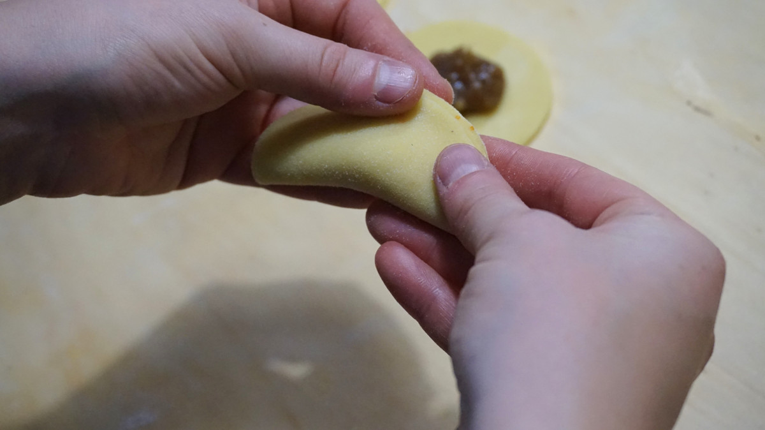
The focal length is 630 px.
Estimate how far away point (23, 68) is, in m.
0.169
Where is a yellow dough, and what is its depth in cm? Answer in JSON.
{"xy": [364, 152], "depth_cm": 17.9}
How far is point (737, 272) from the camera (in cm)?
24.2
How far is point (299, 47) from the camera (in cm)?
17.1
